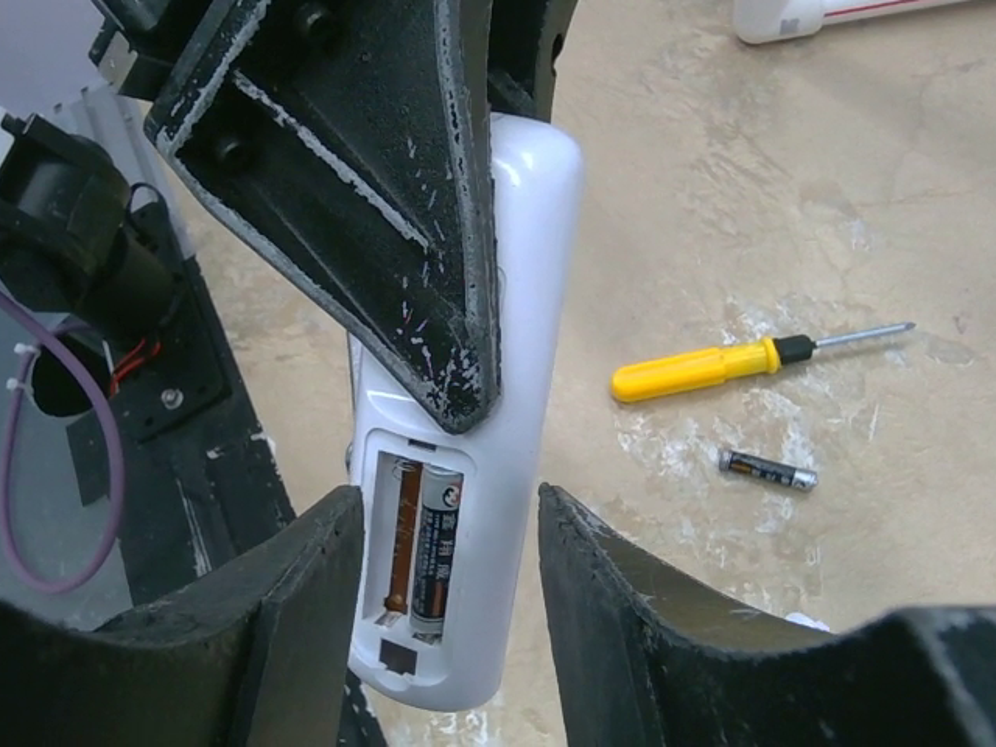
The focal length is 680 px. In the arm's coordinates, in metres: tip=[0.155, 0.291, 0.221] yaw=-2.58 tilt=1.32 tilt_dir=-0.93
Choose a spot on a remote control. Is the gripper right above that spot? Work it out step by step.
Remote control: pixel (536, 341)
Going straight down, the gripper lands at: (449, 504)
Error right in the image ≈ 0.025 m
Error up in the image ≈ 0.027 m
Image right, in the arm's axes = (cos(yaw), sin(yaw)) = (cos(-2.58), sin(-2.58)) = (-0.846, -0.533)
Image up, in the arm's axes = (-sin(yaw), cos(yaw)) = (0.533, -0.846)
Move = error right * image right + error up * image up = 0.025 * (-0.846, -0.533) + 0.027 * (0.533, -0.846) = (-0.007, -0.036) m
Target = tip + move = (0.155, 0.291) + (-0.007, -0.036) = (0.148, 0.255) m
Length of the move = sqrt((-0.007)^2 + (-0.036)^2) = 0.037 m
Lined up (within 0.02 m)? 0.037 >= 0.02, so no
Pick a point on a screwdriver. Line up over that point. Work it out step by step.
Screwdriver: pixel (716, 366)
Going straight down, the gripper lands at: (449, 504)
Error right in the image ≈ 0.086 m
Error up in the image ≈ 0.120 m
Image right, in the arm's axes = (cos(yaw), sin(yaw)) = (cos(-2.58), sin(-2.58)) = (-0.846, -0.533)
Image up, in the arm's axes = (-sin(yaw), cos(yaw)) = (0.533, -0.846)
Move = error right * image right + error up * image up = 0.086 * (-0.846, -0.533) + 0.120 * (0.533, -0.846) = (-0.009, -0.147) m
Target = tip + move = (0.155, 0.291) + (-0.009, -0.147) = (0.146, 0.144) m
Length of the move = sqrt((-0.009)^2 + (-0.147)^2) = 0.147 m
Lined up already (within 0.02 m)? 0.147 >= 0.02, so no
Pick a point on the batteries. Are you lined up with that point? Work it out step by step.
Batteries: pixel (425, 537)
Going straight down, the gripper lands at: (449, 504)
Error right in the image ≈ -0.008 m
Error up in the image ≈ -0.005 m
Image right, in the arm's axes = (cos(yaw), sin(yaw)) = (cos(-2.58), sin(-2.58)) = (-0.846, -0.533)
Image up, in the arm's axes = (-sin(yaw), cos(yaw)) = (0.533, -0.846)
Move = error right * image right + error up * image up = -0.008 * (-0.846, -0.533) + (-0.005) * (0.533, -0.846) = (0.004, 0.008) m
Target = tip + move = (0.155, 0.291) + (0.004, 0.008) = (0.159, 0.299) m
Length of the move = sqrt(0.004^2 + 0.008^2) = 0.009 m
Lined up (within 0.02 m)? 0.009 < 0.02, so yes
